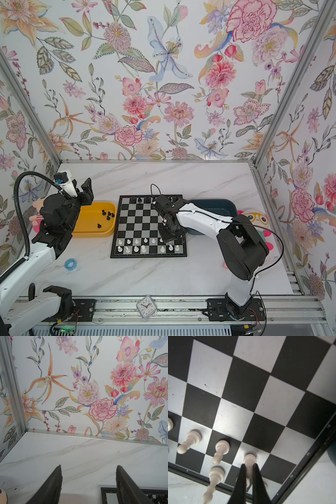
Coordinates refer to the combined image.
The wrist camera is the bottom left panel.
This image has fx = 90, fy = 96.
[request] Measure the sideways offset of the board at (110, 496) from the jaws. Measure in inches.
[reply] 2.8 to the right
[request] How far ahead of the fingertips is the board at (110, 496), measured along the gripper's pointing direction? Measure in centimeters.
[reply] 10.5
